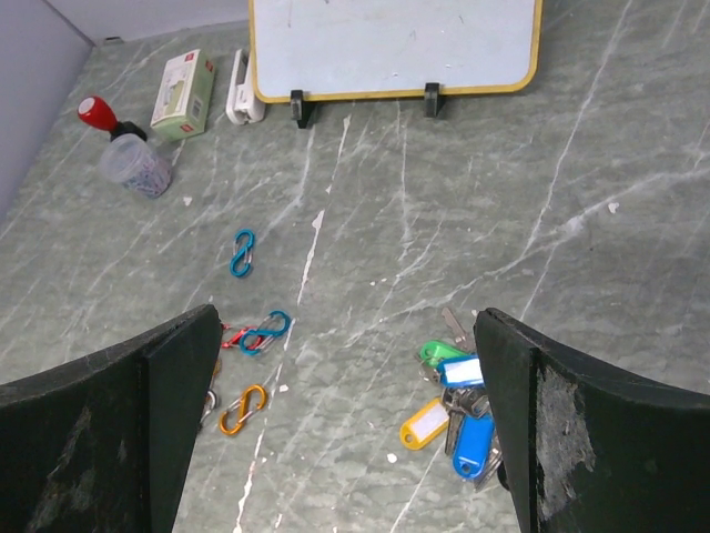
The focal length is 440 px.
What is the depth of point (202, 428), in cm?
39.6
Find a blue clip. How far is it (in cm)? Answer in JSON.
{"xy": [242, 254], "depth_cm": 45.2}
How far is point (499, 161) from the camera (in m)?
0.399
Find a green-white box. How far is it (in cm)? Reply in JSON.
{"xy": [179, 119], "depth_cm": 51.7}
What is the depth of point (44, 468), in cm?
7.2
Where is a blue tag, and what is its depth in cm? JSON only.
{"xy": [472, 450], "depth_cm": 31.4}
